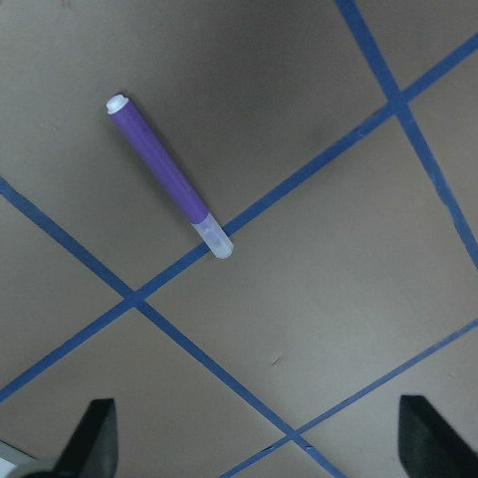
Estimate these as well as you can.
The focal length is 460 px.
(1) Are the gripper fingertips closer than 8 centimetres to the purple pen at pixel (132, 124)? Return a boolean.
Solution: false
